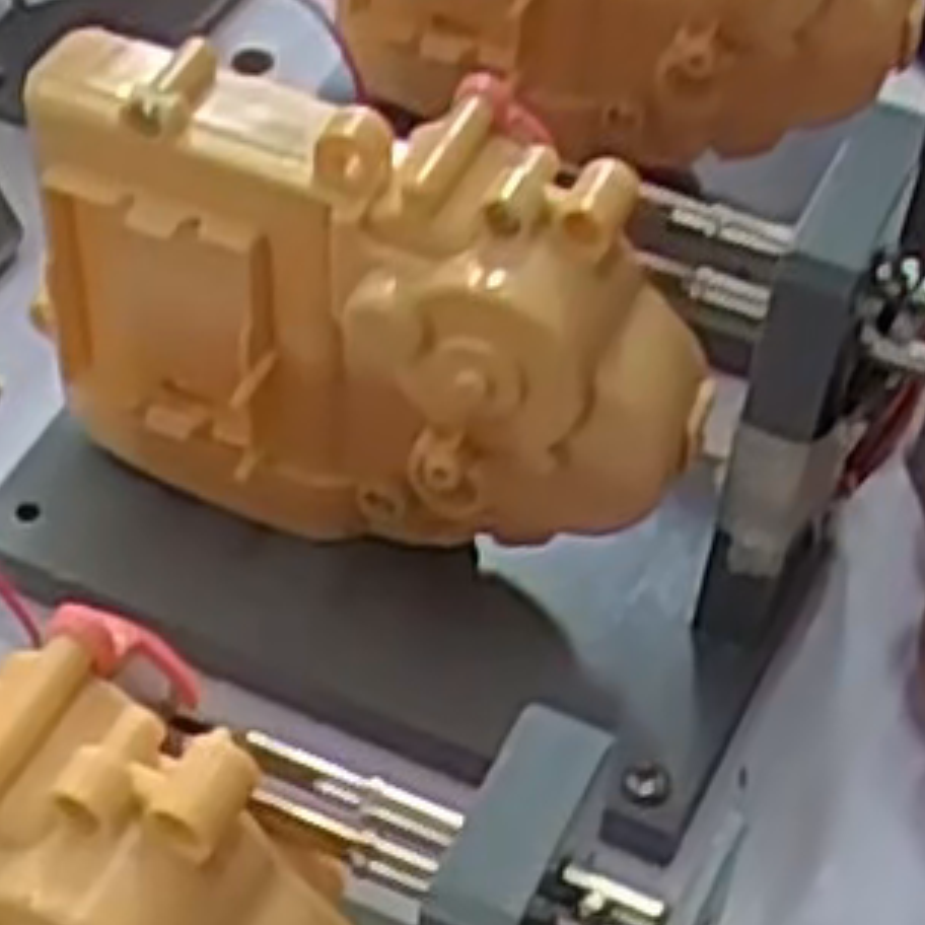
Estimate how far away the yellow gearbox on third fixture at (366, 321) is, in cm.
28.9
